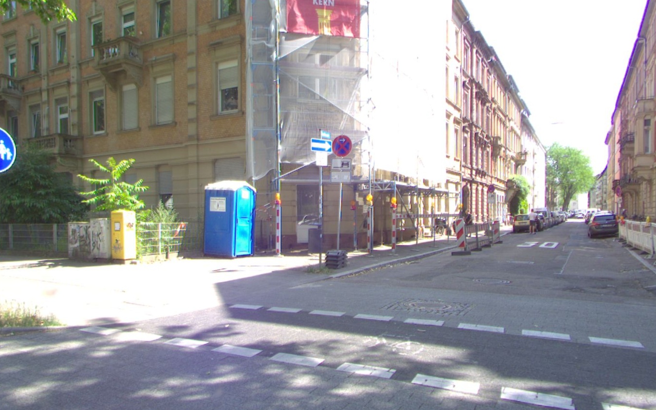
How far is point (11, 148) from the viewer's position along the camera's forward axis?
6268 mm

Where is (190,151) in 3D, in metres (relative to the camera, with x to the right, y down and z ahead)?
(-5.65, -2.12, 19.16)

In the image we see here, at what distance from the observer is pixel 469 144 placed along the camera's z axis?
128 ft

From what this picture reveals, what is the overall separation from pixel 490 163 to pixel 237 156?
3548 centimetres

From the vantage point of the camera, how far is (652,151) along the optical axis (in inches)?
1360

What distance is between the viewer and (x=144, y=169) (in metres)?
20.7

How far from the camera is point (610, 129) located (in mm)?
82873

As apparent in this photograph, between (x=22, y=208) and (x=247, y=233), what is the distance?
7.58 metres

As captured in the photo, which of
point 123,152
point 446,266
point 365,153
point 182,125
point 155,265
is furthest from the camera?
point 123,152

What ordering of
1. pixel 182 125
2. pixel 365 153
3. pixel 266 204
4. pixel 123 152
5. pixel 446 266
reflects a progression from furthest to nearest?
pixel 123 152
pixel 182 125
pixel 266 204
pixel 365 153
pixel 446 266

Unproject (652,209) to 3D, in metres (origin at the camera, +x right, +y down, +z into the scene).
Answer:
(22.34, 0.32, 34.87)

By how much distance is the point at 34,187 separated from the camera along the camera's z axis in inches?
607

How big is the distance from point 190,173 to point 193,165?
0.34 m

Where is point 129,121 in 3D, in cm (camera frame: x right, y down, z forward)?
(-920, -372, 2147)

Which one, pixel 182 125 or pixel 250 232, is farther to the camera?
pixel 182 125

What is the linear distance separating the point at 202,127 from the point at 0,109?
49.8 feet

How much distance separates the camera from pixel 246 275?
35.3 feet

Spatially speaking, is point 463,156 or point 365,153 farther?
point 463,156

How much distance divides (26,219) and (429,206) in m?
20.9

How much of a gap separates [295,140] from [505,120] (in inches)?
1805

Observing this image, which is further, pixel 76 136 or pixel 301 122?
pixel 76 136

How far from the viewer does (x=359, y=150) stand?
15.9 m

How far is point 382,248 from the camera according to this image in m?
19.4
